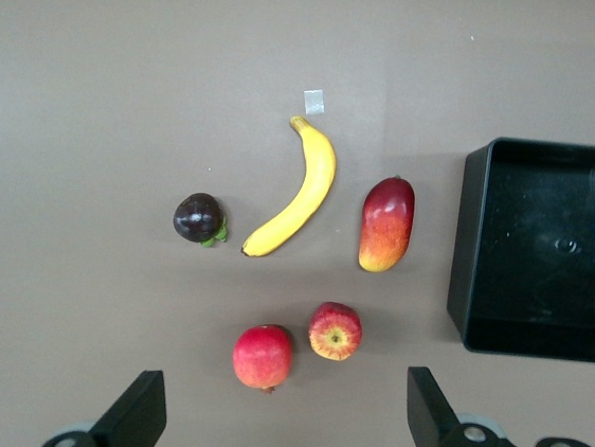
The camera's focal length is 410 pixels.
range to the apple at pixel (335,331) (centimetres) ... 49.8
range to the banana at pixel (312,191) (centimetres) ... 51.1
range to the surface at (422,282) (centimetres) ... 55.0
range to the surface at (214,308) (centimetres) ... 57.3
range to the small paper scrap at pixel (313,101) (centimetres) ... 53.0
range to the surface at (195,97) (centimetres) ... 53.9
